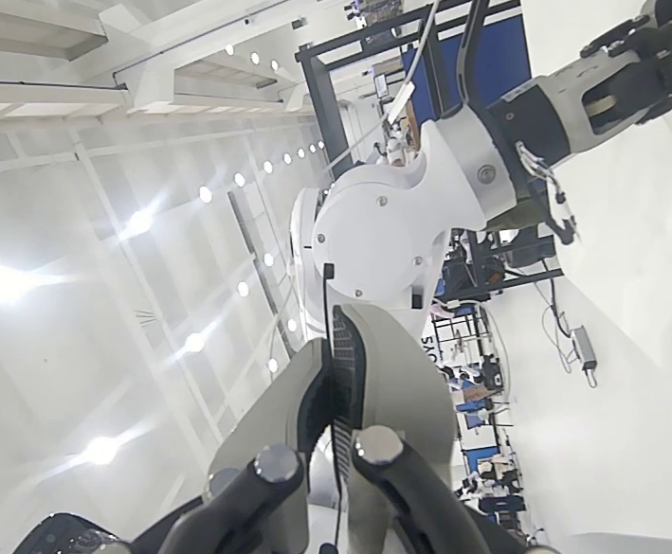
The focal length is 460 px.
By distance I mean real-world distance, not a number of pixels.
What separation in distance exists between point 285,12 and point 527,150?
5509 mm

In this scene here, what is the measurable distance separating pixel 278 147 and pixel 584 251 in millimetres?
7136

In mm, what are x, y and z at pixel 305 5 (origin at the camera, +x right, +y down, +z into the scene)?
(-276, -2822, 5037)

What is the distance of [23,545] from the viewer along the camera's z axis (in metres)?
0.511

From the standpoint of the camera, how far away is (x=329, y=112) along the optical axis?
1.442 meters

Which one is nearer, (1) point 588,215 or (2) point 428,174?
(2) point 428,174

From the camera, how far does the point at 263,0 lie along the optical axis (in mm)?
5008

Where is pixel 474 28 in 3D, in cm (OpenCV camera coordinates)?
(8.5, -14.8, 29.2)

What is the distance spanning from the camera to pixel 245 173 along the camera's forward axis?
6761mm

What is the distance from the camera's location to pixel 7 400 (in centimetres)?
336.6

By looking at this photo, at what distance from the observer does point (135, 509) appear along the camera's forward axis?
3945mm

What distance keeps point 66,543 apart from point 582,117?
727 millimetres

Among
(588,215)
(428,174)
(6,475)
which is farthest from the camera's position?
(6,475)

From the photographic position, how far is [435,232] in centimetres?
30.3

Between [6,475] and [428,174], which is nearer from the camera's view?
[428,174]

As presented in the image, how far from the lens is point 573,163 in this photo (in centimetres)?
63.4

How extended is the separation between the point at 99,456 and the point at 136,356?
1.045m

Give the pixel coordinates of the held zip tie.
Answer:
[328, 272]
